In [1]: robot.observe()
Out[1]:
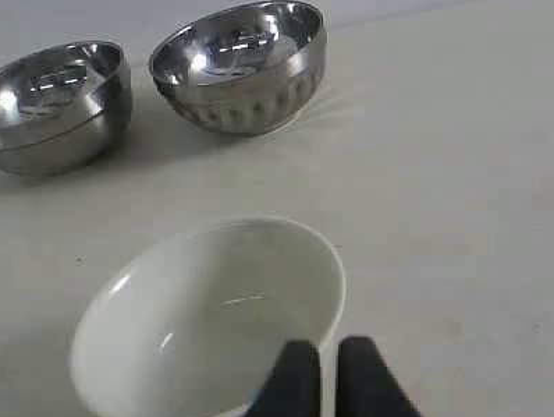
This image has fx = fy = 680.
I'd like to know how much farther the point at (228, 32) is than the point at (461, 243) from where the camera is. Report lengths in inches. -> 7.5
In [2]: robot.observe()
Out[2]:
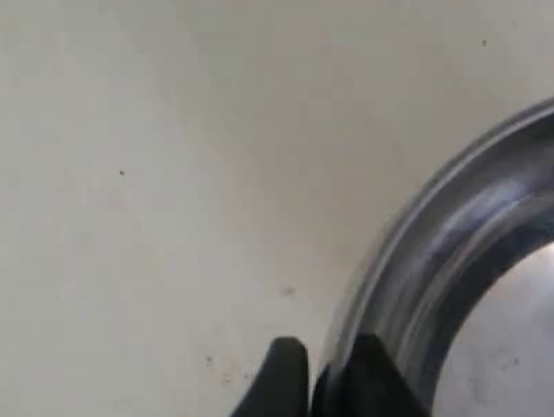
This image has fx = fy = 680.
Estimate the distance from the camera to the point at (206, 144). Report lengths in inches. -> 8.5
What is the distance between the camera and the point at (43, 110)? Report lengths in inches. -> 8.8
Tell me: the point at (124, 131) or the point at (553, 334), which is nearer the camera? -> point at (553, 334)
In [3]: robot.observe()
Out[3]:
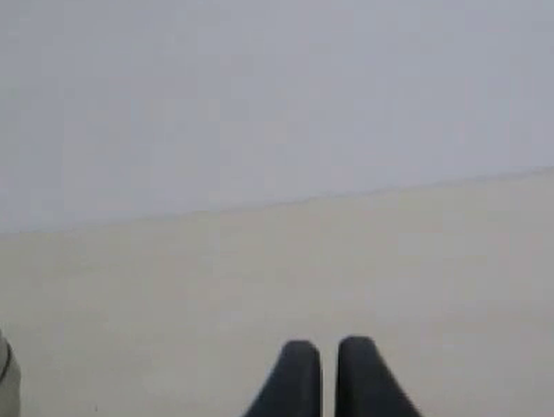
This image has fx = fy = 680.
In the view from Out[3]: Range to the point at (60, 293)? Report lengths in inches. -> 25.2
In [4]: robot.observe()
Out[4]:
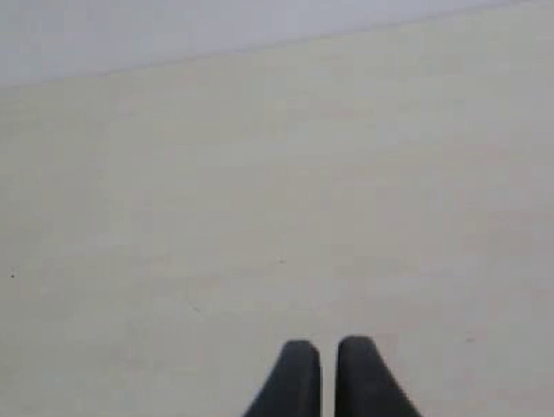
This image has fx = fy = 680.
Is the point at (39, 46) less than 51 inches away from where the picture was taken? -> Yes.
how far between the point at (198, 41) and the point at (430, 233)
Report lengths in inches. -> 14.6
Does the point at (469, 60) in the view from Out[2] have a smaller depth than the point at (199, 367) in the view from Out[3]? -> Yes.
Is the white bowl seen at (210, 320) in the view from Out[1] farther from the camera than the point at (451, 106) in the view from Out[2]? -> Yes.
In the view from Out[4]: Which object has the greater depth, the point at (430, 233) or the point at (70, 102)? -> point at (70, 102)
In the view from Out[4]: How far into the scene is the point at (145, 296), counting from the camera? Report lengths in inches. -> 16.1
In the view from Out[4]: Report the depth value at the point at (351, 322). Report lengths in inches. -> 14.1
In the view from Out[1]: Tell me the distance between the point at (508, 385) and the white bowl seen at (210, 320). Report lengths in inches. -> 6.2
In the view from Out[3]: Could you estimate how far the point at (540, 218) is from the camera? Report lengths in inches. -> 23.1
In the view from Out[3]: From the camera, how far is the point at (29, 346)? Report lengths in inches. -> 22.3
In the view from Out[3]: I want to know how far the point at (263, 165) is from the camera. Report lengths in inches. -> 27.9
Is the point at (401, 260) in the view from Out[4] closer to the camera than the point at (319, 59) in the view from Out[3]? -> Yes.
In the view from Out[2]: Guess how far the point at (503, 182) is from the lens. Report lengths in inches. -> 5.5
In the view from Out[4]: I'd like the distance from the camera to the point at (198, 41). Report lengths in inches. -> 26.7
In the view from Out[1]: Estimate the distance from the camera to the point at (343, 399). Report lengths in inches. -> 3.8
